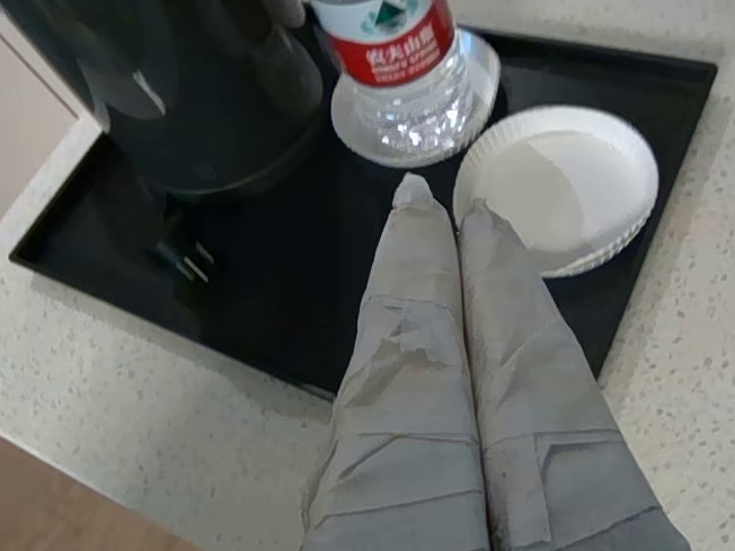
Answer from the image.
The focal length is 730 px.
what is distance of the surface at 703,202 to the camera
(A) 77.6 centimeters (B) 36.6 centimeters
(B) 36.6 centimeters
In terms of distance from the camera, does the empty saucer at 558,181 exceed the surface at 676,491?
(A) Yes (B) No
(A) Yes
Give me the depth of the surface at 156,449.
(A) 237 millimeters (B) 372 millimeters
(B) 372 millimeters
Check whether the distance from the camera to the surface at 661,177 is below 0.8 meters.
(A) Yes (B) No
(A) Yes
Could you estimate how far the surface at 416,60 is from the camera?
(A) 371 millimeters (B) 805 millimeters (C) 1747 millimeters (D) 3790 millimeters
(A) 371 millimeters
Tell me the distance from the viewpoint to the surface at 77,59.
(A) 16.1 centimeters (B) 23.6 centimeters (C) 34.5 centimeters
(C) 34.5 centimeters
